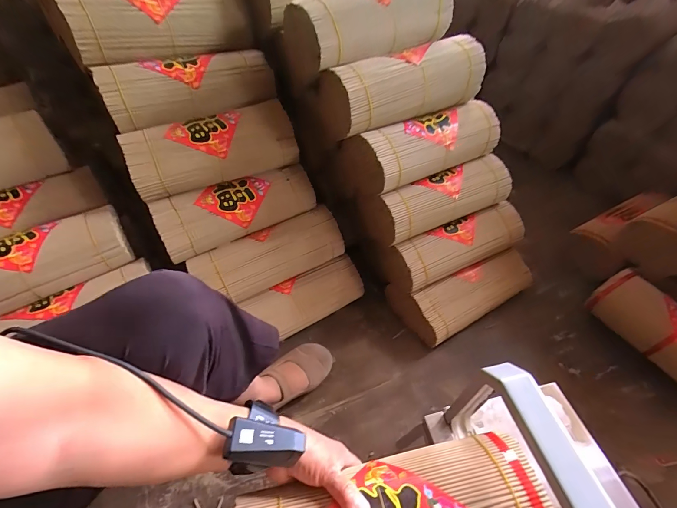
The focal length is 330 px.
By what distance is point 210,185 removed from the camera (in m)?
0.653

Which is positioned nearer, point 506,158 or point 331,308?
point 331,308

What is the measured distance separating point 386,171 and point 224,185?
0.324 metres

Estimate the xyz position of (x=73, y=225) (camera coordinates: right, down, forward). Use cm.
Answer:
(-47.6, -5.2, 58.6)

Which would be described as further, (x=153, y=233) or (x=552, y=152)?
(x=552, y=152)

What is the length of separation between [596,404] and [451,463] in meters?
0.513

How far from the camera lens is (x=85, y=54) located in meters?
0.561

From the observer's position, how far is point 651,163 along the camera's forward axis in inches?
38.81

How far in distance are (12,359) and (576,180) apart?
1413 mm

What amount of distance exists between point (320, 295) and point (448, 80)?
1.695 feet

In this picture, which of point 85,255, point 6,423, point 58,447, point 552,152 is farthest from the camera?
point 552,152

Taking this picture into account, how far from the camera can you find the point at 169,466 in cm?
26.9

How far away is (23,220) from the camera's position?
64.2cm

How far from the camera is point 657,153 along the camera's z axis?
3.182 feet

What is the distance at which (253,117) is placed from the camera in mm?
650

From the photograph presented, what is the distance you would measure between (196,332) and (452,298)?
0.567 meters

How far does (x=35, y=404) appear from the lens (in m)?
0.207

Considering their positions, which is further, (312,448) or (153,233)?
(153,233)

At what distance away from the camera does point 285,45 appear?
666 millimetres

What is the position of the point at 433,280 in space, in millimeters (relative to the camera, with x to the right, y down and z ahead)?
(211, 58, 723)

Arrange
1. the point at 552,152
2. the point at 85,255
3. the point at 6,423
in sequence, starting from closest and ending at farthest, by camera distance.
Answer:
the point at 6,423 → the point at 85,255 → the point at 552,152

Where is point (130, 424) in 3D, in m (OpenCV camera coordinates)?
(-0.157, 0.128, 0.246)

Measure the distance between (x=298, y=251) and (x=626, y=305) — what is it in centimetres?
71.5
